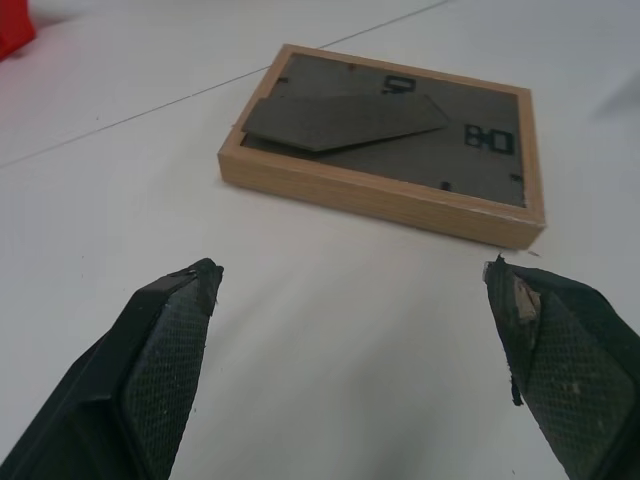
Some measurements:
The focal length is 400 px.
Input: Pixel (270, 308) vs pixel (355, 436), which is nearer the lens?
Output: Pixel (355, 436).
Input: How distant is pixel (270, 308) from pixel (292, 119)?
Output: 4.0 inches.
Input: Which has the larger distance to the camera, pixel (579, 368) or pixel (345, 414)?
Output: Pixel (345, 414).
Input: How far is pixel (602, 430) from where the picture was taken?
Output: 2.4 inches.
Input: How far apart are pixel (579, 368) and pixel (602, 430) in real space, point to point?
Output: 0.4 inches.
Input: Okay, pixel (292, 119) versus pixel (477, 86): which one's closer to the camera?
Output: Pixel (292, 119).
